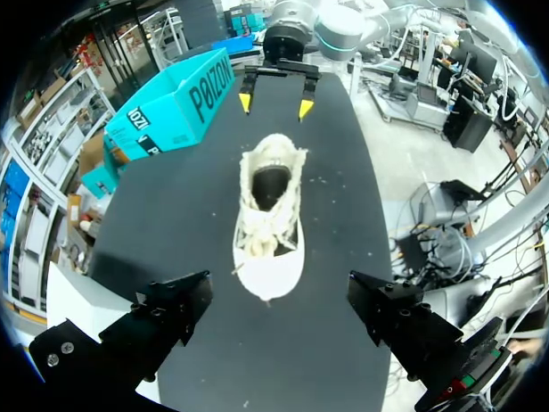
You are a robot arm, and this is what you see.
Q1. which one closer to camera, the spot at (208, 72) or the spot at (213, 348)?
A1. The spot at (213, 348)

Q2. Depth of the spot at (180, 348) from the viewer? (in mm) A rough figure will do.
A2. Approximately 209 mm

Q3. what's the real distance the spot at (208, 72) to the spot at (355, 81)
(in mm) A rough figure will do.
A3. Approximately 1144 mm

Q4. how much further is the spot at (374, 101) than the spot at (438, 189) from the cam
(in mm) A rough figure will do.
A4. Approximately 922 mm

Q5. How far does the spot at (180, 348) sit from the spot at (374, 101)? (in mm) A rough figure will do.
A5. Approximately 2357 mm

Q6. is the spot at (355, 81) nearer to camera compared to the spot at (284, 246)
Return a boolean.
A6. False

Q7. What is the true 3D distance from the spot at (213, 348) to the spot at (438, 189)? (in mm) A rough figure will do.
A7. Approximately 1130 mm

